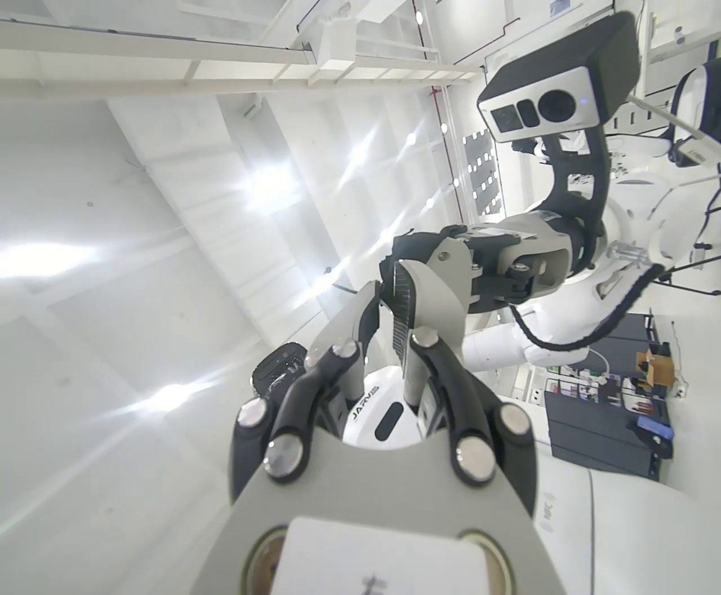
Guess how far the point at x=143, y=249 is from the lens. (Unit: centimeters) 226.1 centimeters
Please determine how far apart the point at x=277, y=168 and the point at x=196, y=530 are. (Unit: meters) 3.937 meters
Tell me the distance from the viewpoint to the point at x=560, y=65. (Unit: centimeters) 12.4 centimeters
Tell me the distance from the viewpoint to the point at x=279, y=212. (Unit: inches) 124.6 inches
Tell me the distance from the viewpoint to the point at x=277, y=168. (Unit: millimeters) 3099 millimeters
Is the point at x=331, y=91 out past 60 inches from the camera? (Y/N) Y
